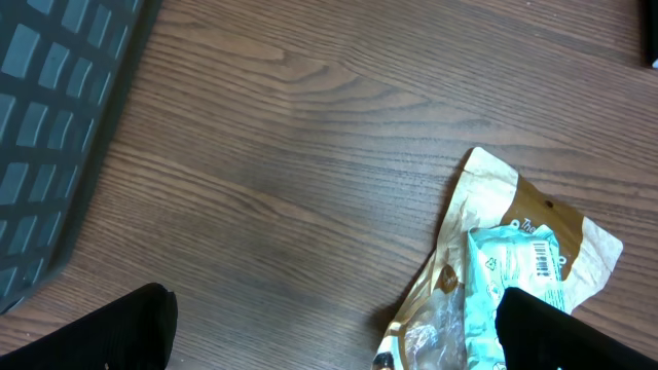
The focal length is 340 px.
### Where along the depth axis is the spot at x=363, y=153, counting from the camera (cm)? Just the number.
28.9

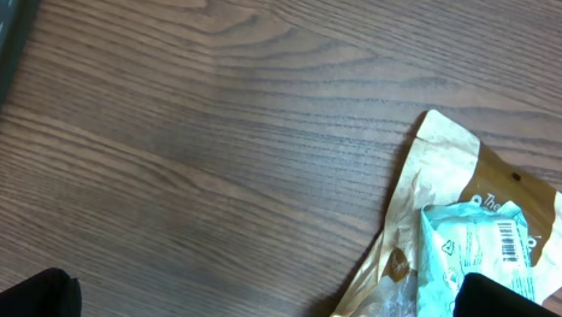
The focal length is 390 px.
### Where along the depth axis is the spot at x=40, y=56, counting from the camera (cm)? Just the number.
28.1

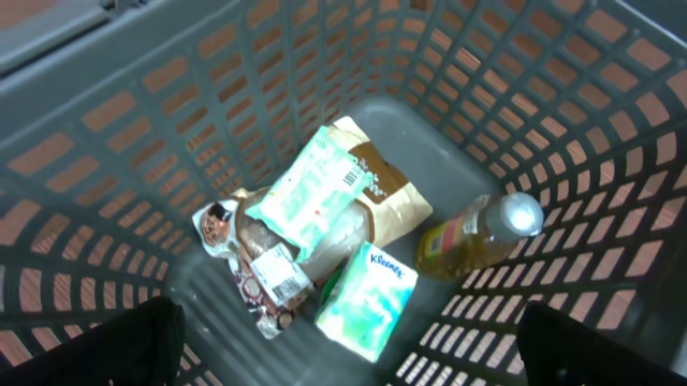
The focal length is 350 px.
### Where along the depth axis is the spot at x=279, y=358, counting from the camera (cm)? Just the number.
33.8

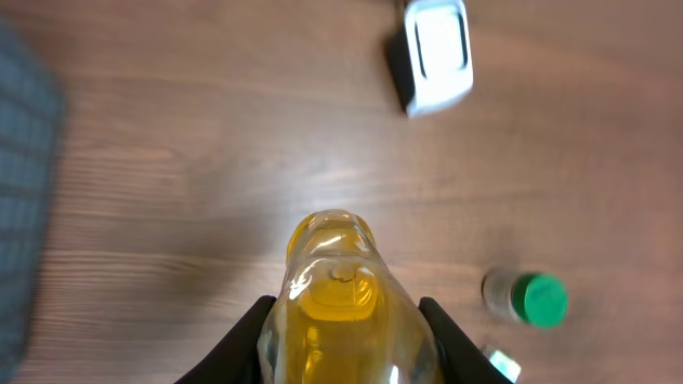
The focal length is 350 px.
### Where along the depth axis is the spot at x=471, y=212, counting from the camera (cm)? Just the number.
51.7

